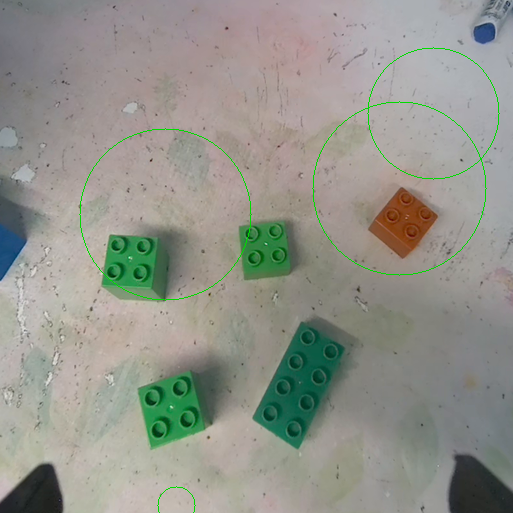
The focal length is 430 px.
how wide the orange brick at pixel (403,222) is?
~1.2 inches.

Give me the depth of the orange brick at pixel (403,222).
~11.5 inches.

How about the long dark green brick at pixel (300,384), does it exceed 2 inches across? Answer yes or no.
No.

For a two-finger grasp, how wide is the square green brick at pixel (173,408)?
~1.3 inches.

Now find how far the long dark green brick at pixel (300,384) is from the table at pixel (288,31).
~10.5 inches.

